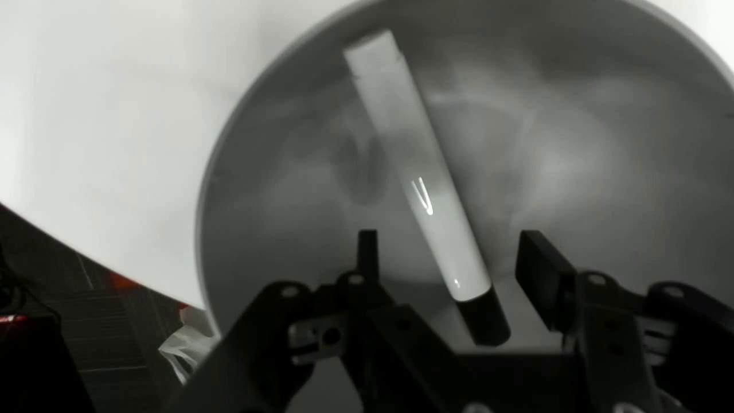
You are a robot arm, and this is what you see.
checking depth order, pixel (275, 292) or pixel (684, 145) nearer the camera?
pixel (275, 292)
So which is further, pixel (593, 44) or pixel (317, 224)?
pixel (317, 224)
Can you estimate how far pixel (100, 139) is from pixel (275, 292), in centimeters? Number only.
12.6
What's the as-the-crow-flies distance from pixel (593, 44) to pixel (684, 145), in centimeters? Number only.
4.9
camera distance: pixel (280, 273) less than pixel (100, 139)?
Yes
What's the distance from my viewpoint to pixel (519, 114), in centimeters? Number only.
17.1
